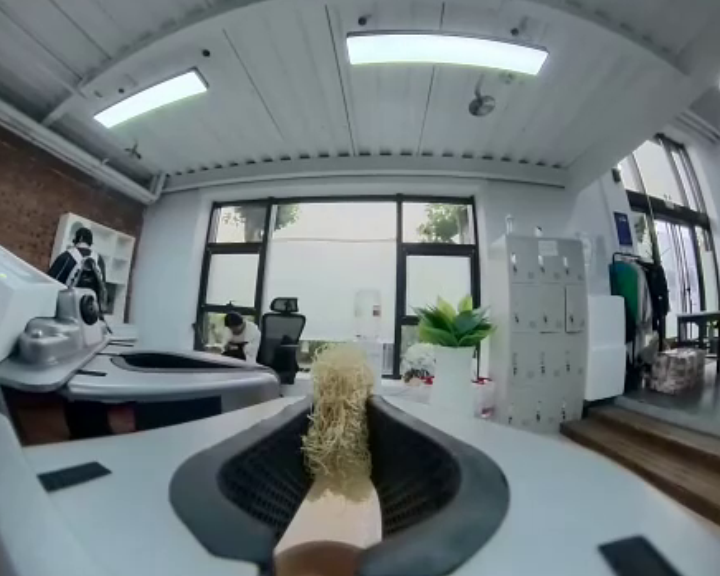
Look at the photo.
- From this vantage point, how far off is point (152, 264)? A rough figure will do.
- From where the picture was taken, point (152, 264) is about 2.83 meters away.
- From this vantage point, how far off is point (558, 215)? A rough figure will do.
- From where the picture was taken, point (558, 215) is about 2.60 meters away.
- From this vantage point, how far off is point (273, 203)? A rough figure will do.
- From where the picture was taken, point (273, 203) is about 3.11 meters away.
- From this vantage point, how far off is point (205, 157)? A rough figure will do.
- From where the picture was taken, point (205, 157) is about 2.57 meters away.
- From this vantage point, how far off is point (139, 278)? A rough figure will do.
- From where the picture was taken, point (139, 278) is about 2.81 meters away.
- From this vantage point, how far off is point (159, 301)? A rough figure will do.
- From where the picture was taken, point (159, 301) is about 2.77 meters away.
